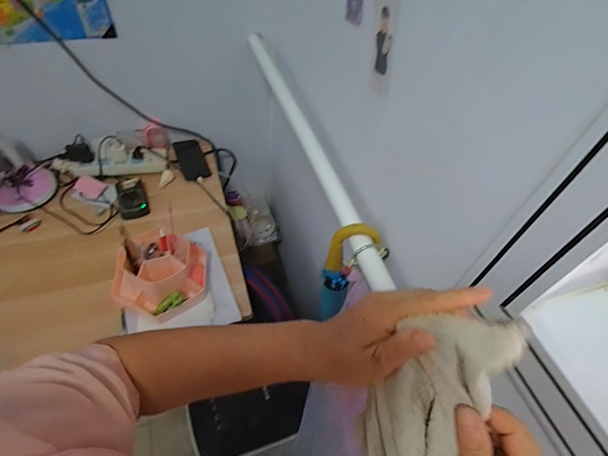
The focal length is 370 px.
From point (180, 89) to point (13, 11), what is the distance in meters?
0.456

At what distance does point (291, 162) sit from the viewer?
4.313ft

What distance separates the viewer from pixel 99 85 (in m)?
1.064

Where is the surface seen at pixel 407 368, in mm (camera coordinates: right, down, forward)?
(78, 106, 279)

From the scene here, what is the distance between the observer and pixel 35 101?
1036 mm

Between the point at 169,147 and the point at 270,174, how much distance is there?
38.6 cm

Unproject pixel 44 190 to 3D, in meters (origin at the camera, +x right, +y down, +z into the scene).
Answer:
(-0.660, -0.095, 0.928)

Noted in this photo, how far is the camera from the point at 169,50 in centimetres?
104.7

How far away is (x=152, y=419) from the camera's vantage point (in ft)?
4.272

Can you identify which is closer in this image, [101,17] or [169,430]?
[101,17]

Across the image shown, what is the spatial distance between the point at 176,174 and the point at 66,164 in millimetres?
281

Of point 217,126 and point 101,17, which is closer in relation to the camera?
point 101,17

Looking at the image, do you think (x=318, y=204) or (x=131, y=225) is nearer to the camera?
(x=131, y=225)

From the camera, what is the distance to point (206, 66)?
1.155 m

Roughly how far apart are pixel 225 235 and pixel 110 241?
26.5 centimetres

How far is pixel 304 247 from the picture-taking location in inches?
56.54

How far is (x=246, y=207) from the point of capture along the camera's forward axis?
51.55 inches

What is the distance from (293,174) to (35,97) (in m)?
0.800

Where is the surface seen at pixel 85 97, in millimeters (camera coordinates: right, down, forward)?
(-650, -388, 1086)

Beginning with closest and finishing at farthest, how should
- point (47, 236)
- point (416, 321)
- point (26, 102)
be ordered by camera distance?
point (416, 321) → point (47, 236) → point (26, 102)

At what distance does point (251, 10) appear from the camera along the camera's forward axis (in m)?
1.094

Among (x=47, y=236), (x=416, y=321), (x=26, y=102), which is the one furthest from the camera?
(x=26, y=102)

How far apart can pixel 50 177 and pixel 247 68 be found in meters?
0.622
